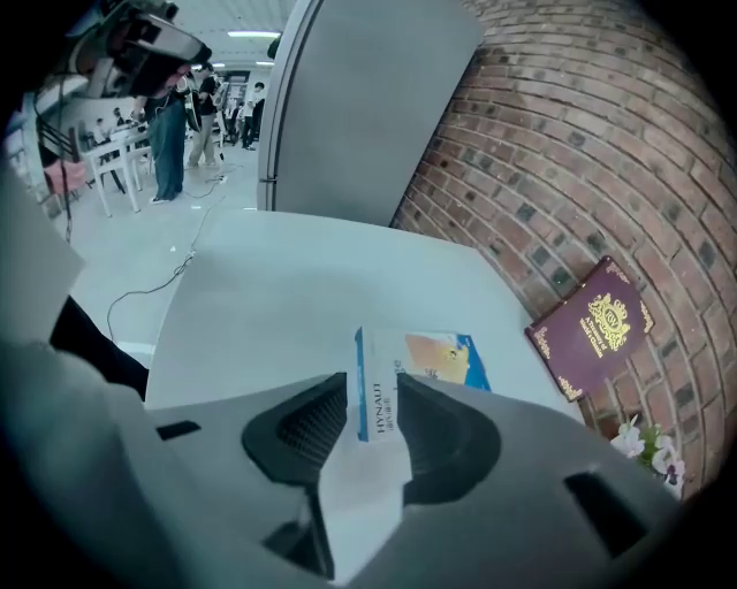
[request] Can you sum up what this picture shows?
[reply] It shows a gripper reaching toward a printed box on a white table beside a brick wall, with people in a bright room in the background.
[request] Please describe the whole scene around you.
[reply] A white table stands in front of me, with a printed box on it near my gripper and a dark purple book or folder with gold decoration leaning by a brick wall. A large grey cabinet or refrigerator is behind the table, and some flowers are at the lower right. To the left, a bright room stretches back with people standing and sitting near white tables.
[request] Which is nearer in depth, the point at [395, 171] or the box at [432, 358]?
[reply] Going with the box at [432, 358].
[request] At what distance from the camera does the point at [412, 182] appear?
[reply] It's roughly 0.700 meters from the lens.
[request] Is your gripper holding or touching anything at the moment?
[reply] A white, blue and yellow box is between or just beyond my fingers, but I can't tell whether they are touching it.
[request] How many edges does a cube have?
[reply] A cube has twelve edges.
